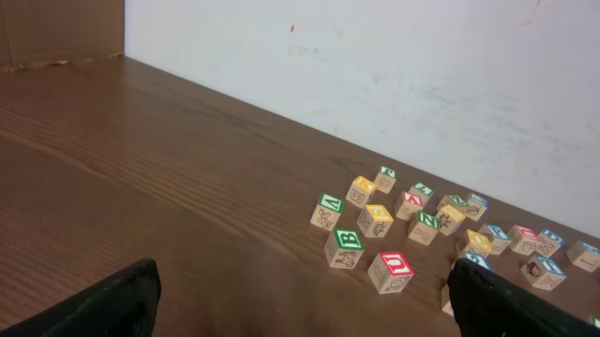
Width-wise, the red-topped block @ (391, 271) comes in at 4.2 cm.
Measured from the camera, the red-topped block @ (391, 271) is 30.3 cm away.
